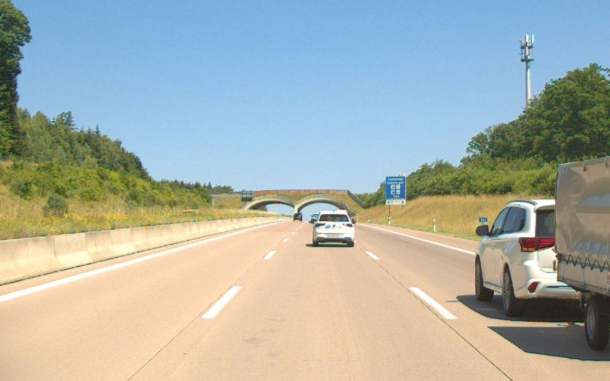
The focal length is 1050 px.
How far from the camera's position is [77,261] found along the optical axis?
27.1 meters

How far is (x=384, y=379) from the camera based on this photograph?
9.38m

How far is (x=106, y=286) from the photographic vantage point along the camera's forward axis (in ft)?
66.5

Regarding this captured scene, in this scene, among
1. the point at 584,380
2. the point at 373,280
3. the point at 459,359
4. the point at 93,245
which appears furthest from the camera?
the point at 93,245

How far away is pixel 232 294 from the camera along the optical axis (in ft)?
61.0

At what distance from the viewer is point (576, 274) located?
13.3 metres

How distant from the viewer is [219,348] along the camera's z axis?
11343mm

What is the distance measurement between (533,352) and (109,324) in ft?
18.2

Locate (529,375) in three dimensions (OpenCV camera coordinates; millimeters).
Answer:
(2081, 1637, 9645)

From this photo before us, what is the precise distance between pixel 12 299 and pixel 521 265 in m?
8.36

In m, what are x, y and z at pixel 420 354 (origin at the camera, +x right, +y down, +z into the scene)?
(1.21, 1.64, 10.90)

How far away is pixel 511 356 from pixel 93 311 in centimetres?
679

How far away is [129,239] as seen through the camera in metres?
35.7

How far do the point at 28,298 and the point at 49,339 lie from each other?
18.3 ft

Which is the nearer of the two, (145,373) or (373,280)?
(145,373)

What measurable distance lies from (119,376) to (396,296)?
30.3 feet

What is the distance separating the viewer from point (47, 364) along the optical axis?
1023cm

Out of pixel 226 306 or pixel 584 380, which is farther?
pixel 226 306

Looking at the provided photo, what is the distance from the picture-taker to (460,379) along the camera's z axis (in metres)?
9.37

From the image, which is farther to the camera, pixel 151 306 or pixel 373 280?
pixel 373 280

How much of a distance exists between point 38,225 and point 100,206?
1155 cm

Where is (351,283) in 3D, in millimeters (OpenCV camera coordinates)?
(946, 1817, 21302)

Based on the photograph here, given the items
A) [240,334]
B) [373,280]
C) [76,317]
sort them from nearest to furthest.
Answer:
[240,334]
[76,317]
[373,280]
